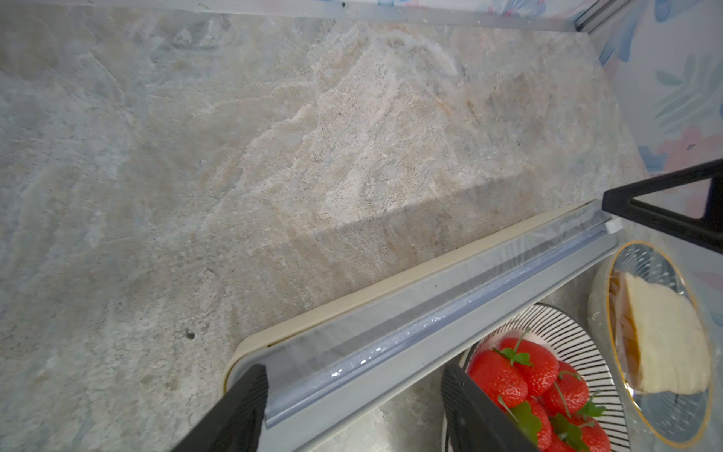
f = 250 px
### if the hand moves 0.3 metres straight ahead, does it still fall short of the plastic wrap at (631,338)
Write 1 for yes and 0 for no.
0

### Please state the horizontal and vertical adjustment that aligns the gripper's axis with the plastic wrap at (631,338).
0.288 metres to the right, then 0.125 metres down

